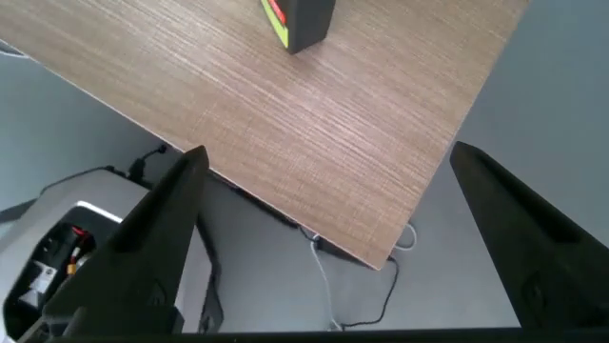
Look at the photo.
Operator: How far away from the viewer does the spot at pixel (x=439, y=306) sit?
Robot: 38.8 inches
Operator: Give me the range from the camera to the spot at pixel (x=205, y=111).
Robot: 10.1 inches
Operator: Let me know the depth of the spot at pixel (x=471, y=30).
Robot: 11.2 inches
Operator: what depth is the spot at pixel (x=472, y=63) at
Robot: 11.1 inches
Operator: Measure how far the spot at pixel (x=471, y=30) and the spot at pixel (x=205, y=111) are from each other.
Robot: 9.9 inches
